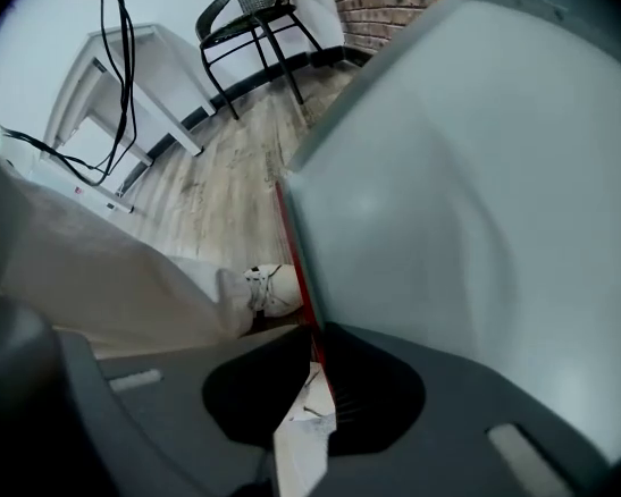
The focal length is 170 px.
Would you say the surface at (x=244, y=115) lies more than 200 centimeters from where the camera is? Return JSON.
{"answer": false}
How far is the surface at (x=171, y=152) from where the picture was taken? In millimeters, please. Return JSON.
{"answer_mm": 980}
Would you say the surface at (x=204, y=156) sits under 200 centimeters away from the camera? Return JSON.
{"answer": true}
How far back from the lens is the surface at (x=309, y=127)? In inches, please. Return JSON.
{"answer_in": 19.5}
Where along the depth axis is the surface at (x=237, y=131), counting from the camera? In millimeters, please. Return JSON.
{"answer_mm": 673}
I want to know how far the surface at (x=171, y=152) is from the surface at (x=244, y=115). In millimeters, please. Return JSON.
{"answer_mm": 734}
